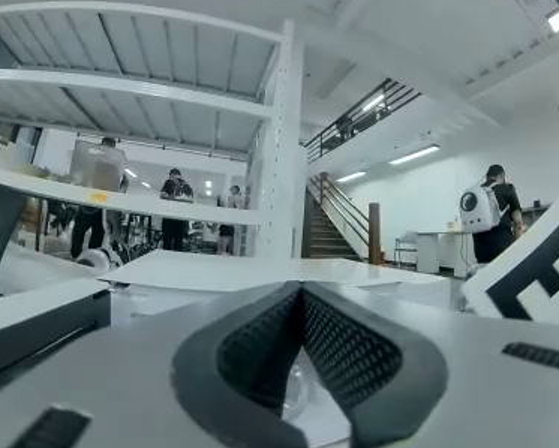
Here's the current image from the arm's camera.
- How far apart are the spot at (x=409, y=116) and the spot at (x=303, y=11) in real space, point to point?
- ~2.44 m
- Report the depth value at the spot at (x=409, y=116).
- ~2.94 m
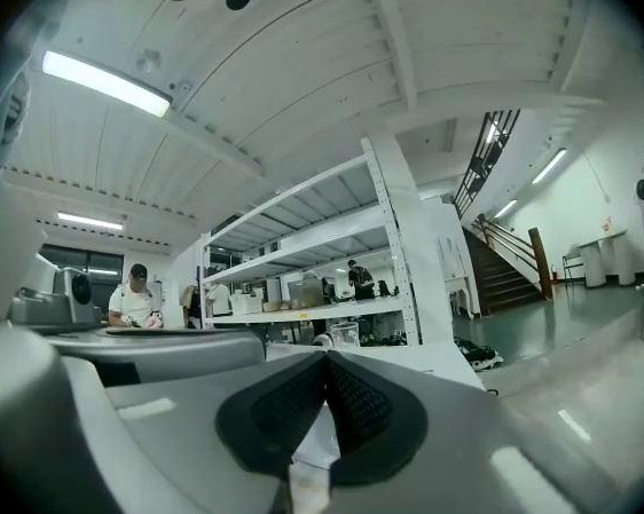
- How far apart are the spot at (x=488, y=294) and the cup at pixel (x=345, y=334) in real space, point to point?
- ~3.53 m
- Report the depth value at the cup at pixel (x=345, y=334).
- ~0.43 m
